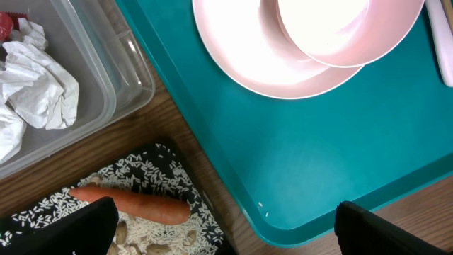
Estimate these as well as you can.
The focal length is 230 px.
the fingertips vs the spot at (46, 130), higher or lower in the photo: Lower
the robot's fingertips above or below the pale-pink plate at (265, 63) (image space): Below
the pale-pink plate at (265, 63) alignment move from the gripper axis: Right: 4 cm, up: 3 cm
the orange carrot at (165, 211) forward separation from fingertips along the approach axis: 11 cm
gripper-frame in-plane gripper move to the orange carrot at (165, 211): Left: 7 cm, down: 12 cm
